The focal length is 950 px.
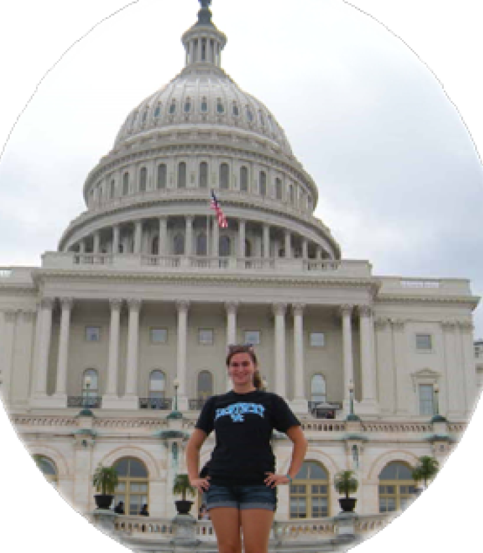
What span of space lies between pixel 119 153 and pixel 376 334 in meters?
37.7

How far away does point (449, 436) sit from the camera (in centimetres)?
932

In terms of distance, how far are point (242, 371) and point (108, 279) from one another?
39378mm

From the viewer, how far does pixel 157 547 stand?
8.32 m

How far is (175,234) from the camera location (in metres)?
55.2

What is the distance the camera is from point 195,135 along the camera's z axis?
197 feet

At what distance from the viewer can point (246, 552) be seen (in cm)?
772

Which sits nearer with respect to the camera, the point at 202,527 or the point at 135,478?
the point at 202,527

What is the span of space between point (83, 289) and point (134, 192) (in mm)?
6983

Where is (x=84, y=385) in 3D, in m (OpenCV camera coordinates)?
(-7.19, 4.97, 43.64)

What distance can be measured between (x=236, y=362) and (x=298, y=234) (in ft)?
105

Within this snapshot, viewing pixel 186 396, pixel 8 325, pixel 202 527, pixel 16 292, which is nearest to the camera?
pixel 202 527

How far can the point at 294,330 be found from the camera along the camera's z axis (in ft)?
145

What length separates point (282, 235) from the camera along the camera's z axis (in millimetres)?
47035

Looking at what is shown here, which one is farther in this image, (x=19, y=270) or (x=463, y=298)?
(x=19, y=270)

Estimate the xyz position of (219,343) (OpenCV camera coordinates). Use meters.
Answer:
(-1.04, 3.15, 44.56)

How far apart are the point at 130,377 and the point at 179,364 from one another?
10.2 feet

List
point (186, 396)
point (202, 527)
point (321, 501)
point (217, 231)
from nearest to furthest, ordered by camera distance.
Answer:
point (202, 527), point (321, 501), point (186, 396), point (217, 231)

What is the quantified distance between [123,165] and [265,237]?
34.3 m

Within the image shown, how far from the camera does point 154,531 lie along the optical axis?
853cm

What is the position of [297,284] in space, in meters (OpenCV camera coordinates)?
(2.82, 0.39, 47.82)

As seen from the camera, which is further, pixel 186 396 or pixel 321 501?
pixel 186 396

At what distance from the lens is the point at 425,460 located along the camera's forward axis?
9.81m
